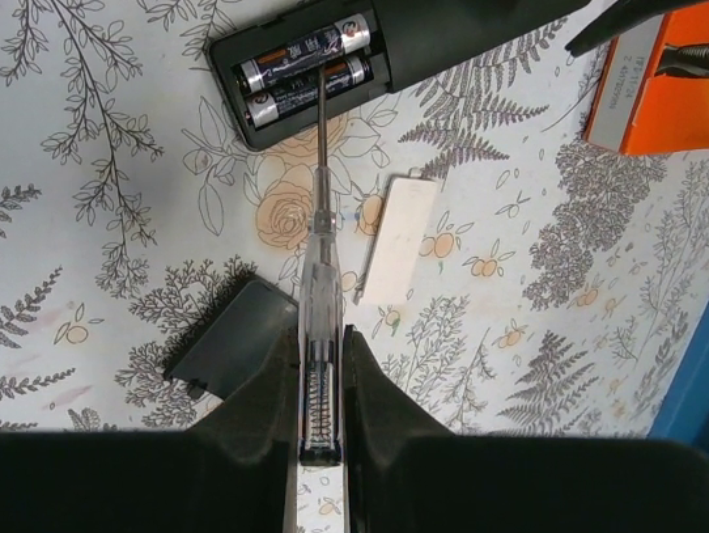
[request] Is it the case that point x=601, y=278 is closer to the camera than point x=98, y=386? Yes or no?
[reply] No
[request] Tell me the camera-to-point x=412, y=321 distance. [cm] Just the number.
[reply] 26.1
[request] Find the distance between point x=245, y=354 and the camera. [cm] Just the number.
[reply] 21.5
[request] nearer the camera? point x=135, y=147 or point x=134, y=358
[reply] point x=135, y=147
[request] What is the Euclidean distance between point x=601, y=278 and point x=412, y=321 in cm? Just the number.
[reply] 13.5
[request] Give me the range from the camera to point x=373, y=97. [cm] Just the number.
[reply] 18.5
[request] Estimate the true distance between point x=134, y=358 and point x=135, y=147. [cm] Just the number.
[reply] 8.4
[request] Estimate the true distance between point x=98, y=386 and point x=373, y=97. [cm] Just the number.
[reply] 15.3
